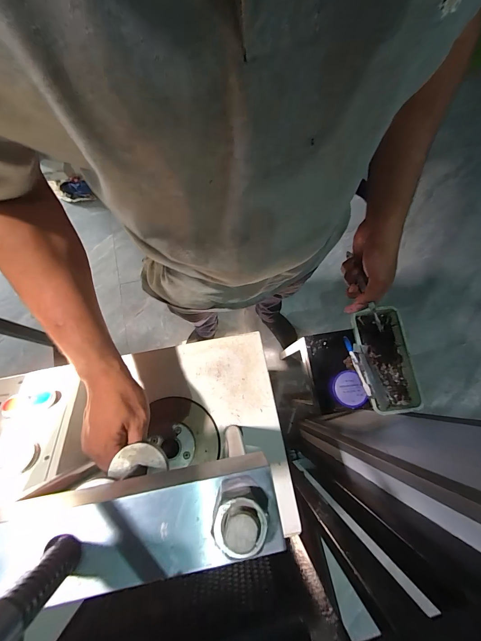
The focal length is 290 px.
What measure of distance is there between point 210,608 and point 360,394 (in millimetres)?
554

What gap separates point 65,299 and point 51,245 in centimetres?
5.9

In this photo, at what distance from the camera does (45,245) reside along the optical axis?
304 millimetres

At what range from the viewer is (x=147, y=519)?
0.151 metres

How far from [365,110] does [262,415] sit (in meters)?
0.376

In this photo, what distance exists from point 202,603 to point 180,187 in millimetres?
480

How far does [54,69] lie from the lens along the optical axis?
0.128 metres

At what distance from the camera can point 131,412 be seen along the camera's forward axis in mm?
313

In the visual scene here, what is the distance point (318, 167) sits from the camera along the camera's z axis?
0.699 ft

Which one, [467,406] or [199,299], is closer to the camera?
[199,299]

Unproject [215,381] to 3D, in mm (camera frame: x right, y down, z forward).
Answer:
(-39, 93, 446)

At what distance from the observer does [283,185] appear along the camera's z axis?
0.219m

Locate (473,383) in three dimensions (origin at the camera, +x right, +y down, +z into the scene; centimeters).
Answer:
(101.2, 27.4, 128.6)

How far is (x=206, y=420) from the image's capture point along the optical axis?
42.9 cm

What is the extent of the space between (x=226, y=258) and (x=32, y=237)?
0.201 metres

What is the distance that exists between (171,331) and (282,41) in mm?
1195

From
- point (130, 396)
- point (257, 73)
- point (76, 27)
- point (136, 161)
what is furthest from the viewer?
point (130, 396)

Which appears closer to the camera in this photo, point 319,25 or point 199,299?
point 319,25

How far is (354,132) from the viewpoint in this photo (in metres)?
0.193

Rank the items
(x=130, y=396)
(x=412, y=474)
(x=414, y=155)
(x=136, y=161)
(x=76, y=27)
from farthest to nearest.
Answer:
1. (x=412, y=474)
2. (x=414, y=155)
3. (x=130, y=396)
4. (x=136, y=161)
5. (x=76, y=27)

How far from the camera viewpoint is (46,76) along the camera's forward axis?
12.9 cm

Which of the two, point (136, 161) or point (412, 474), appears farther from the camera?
point (412, 474)

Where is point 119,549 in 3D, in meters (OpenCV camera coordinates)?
(-0.060, 0.114, 0.147)
